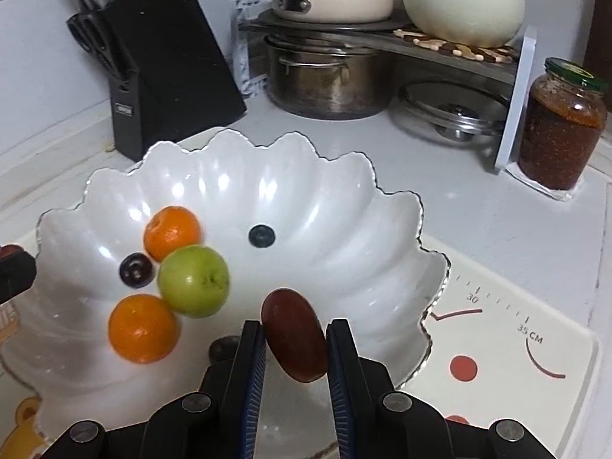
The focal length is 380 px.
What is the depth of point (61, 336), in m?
0.212
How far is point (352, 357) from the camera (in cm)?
9.3
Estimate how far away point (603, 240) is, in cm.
31.2
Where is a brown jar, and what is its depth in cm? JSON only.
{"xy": [564, 111], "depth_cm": 31.5}
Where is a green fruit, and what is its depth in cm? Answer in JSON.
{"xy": [192, 276], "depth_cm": 23.1}
